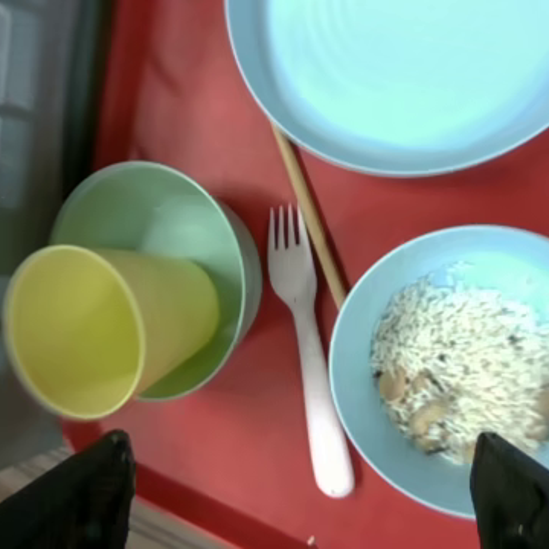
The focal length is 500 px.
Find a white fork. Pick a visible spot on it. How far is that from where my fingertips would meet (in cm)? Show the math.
Where the fingertips would meet: at (300, 455), depth ≈ 9.5 cm
White fork: at (292, 260), depth ≈ 26.1 cm
Ahead = object depth - fingertip depth = 26.1 - 9.5 = 16.6 cm
Right of the fingertips ≈ -0.5 cm
Down from the fingertips ≈ -4.2 cm
Distance = √(ahead² + right² + down²) = √(16.6² + (-0.5)² + (-4.2)²) = 17.1 cm
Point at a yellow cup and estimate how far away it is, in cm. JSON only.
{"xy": [112, 310], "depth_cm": 24.7}
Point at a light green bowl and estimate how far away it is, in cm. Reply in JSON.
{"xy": [139, 208], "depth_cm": 27.3}
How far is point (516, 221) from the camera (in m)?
0.23
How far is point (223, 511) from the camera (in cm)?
29.3
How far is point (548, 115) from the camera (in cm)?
20.1
